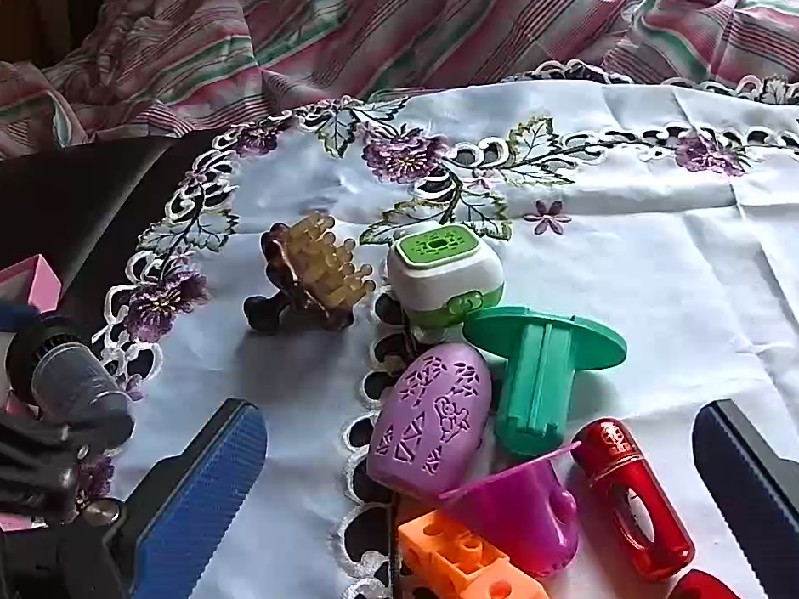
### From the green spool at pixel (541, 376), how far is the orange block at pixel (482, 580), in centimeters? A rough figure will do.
around 9 cm

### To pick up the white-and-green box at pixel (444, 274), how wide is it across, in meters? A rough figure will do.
around 0.05 m

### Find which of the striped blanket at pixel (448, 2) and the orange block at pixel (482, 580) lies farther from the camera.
the striped blanket

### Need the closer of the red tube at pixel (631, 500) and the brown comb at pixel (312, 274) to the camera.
the red tube

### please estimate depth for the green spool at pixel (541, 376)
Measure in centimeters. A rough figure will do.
around 21 cm

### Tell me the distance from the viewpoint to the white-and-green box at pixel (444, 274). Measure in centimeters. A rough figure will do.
around 24 cm

